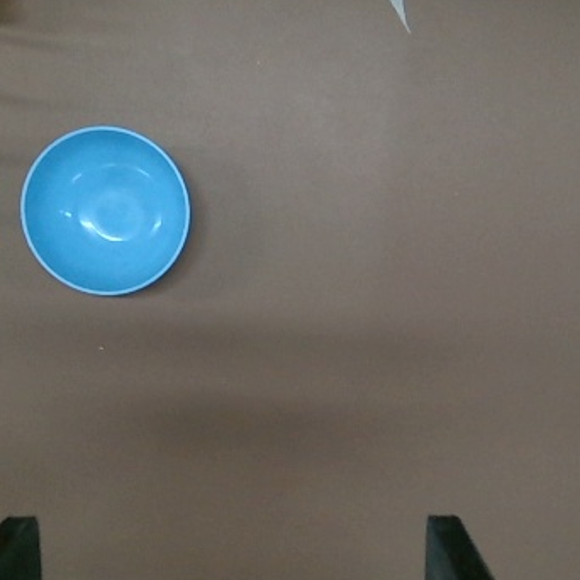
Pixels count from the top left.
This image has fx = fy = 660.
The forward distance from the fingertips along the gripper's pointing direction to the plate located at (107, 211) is 411 millimetres.
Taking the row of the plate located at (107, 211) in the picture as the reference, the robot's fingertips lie below it.
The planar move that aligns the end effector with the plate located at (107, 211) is 136 millimetres to the left and 88 millimetres up.
